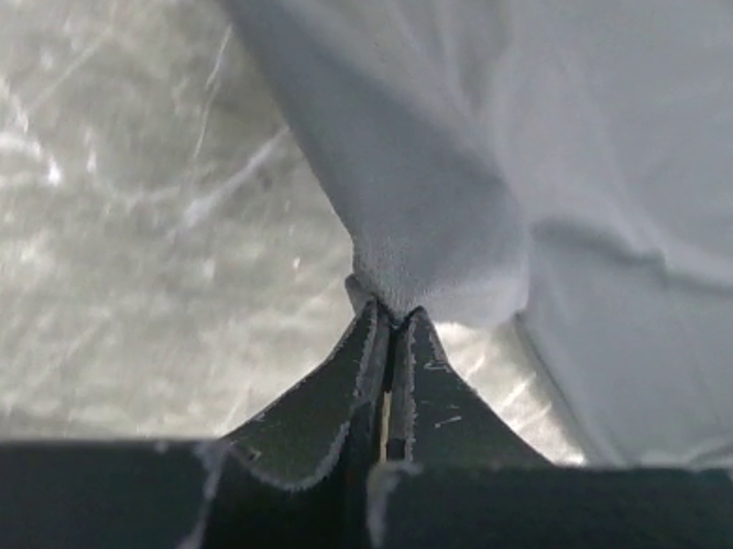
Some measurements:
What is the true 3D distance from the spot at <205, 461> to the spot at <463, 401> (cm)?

It's about 6.0cm.

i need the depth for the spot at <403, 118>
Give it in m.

Maybe 0.276m.

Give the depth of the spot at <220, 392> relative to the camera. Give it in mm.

Roughly 315mm.

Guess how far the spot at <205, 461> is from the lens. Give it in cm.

It's roughly 3.8cm from the lens.

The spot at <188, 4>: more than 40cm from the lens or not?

no

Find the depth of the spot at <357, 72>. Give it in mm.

Around 258mm.

